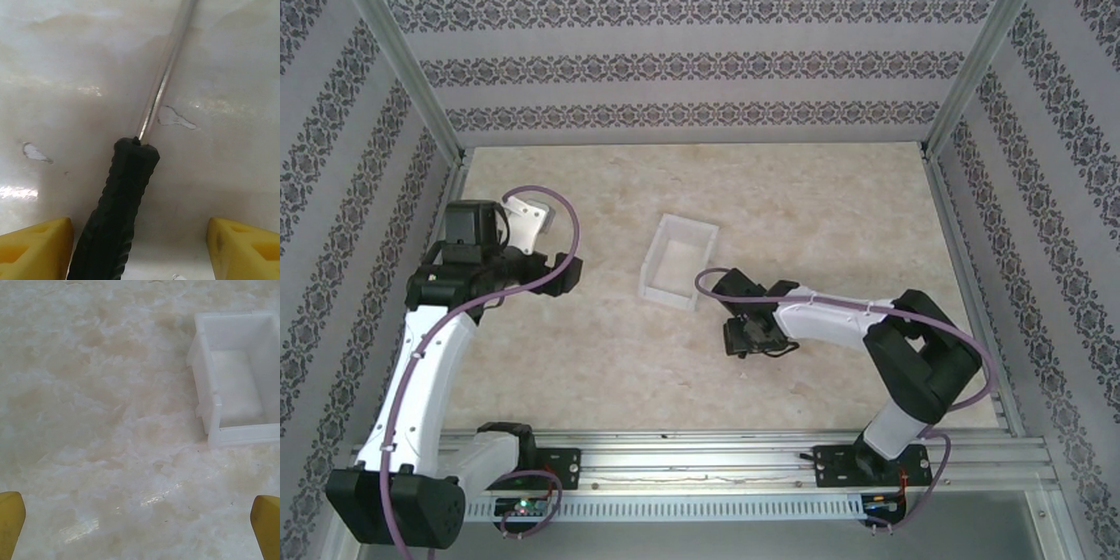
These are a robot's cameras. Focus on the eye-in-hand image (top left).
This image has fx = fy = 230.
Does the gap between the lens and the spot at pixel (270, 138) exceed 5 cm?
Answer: Yes
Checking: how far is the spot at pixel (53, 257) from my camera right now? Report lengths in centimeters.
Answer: 7.4 cm
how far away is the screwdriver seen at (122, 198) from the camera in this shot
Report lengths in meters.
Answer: 0.075 m
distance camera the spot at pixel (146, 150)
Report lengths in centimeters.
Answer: 7.6 cm
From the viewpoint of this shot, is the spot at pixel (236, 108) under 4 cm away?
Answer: No
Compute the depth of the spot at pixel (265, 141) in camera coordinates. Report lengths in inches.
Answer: 3.4 in
